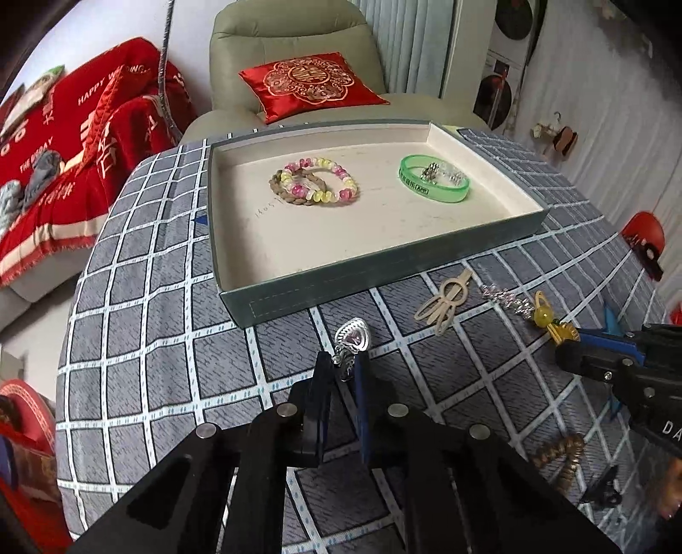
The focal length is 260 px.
camera-to-surface at [277, 400] distance - 0.132 metres
nearer the camera, the surface at [301, 461] or the surface at [520, 304] - the surface at [301, 461]
the surface at [183, 457] observed depth - 0.052 metres
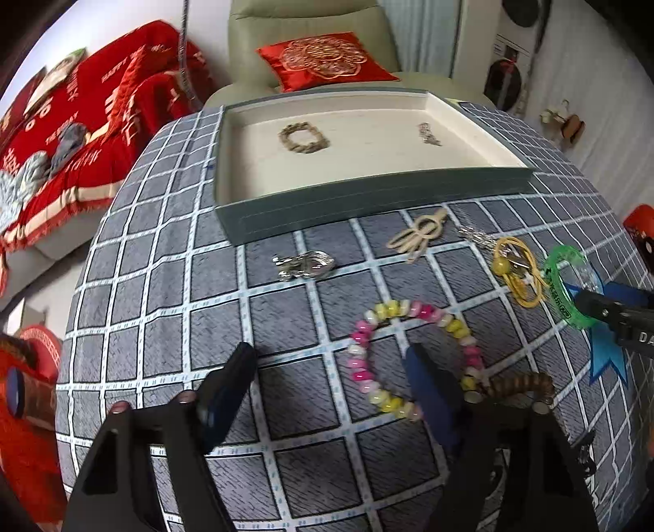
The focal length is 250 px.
camera-to-surface at [443, 314] distance - 0.130 metres
nearer the camera, the surface at [419, 444] or the surface at [350, 307] - the surface at [419, 444]
the surface at [258, 176] observed depth - 0.198 metres
